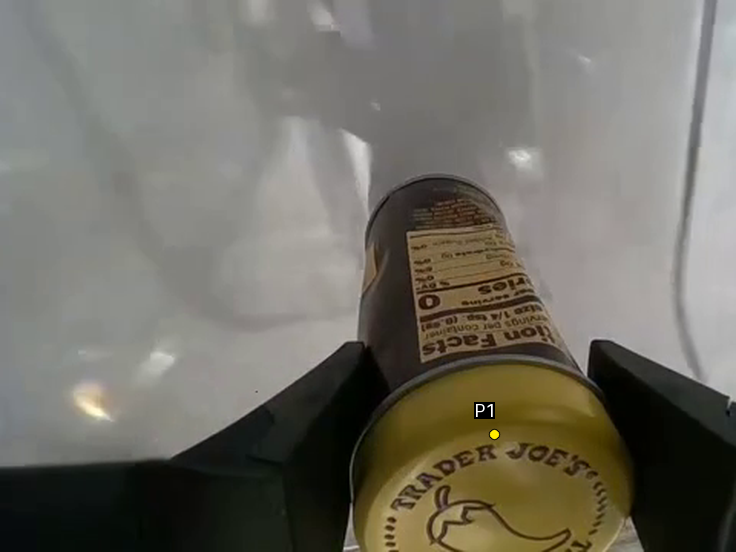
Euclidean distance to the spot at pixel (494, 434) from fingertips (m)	0.038
